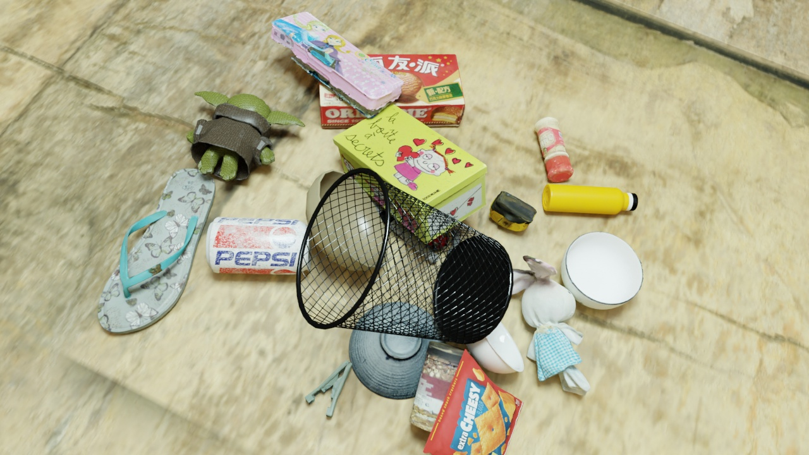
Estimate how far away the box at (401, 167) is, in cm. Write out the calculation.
Opposite edges: (336, 135), (485, 203)
True size ≈ 24.1 cm
Apparent size = √((485 - 336)² + (203 - 135)²) = 164 px
Focal length ≈ 580 px
Depth = focal length × true size / apparent size = 580 × 24.1 / 164 = 85.2 cm
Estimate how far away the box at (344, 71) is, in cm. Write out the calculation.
Opposite edges: (277, 19), (388, 104)
True size ≈ 22.3 cm
Apparent size = √((388 - 277)² + (104 - 19)²) = 140 px
Depth = focal length × true size / apparent size = 580 × 22.3 / 140 = 92.4 cm
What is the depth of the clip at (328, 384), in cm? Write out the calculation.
Opposite edges: (349, 361), (327, 416)
True size ≈ 7.8 cm
Apparent size = √((349 - 327)² + (416 - 361)²) = 59 px
Depth = focal length × true size / apparent size = 580 × 7.8 / 59 = 76.7 cm
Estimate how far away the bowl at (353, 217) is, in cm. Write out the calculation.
Opposite edges: (355, 174), (354, 270)
True size ≈ 13.6 cm
Apparent size = √((355 - 354)² + (270 - 174)²) = 96 px
Depth = focal length × true size / apparent size = 580 × 13.6 / 96 = 82.2 cm
